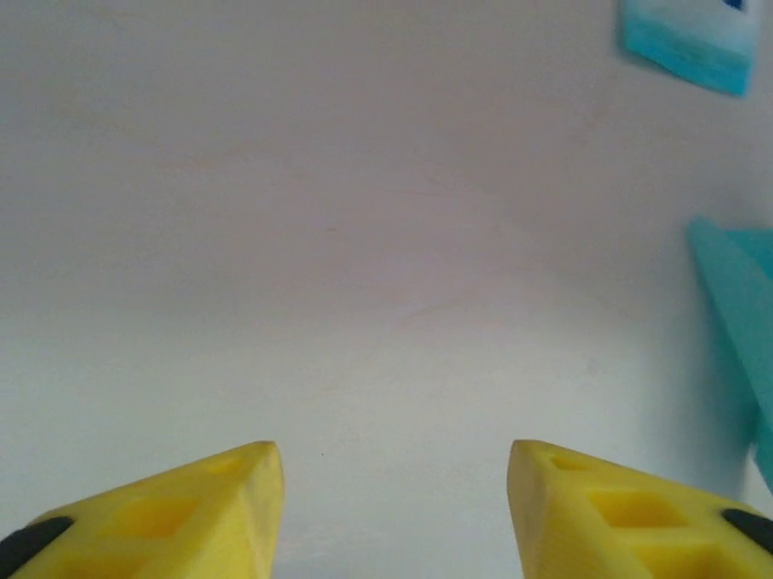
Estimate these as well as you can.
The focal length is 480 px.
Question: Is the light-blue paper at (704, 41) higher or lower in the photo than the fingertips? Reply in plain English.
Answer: In the photo, the light-blue paper at (704, 41) appears higher than the fingertips.

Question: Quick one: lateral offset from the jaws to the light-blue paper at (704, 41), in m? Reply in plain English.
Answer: Taken left-right from the claw, the light-blue paper at (704, 41) is located 0.164 m right.

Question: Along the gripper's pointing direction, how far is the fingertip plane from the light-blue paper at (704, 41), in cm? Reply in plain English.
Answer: In the pointing direction, the distance still to close between the jaws and the light-blue paper at (704, 41) is 21.1 cm.

